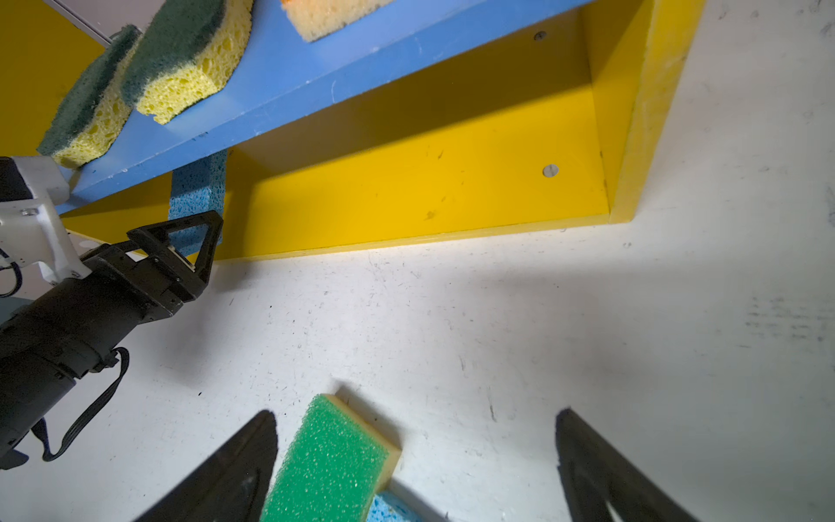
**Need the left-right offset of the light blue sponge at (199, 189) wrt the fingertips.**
left 23.1 cm

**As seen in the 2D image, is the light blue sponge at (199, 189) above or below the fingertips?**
above

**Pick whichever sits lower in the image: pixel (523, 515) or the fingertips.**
pixel (523, 515)

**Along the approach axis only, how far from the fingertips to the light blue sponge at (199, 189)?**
approx. 25.2 cm

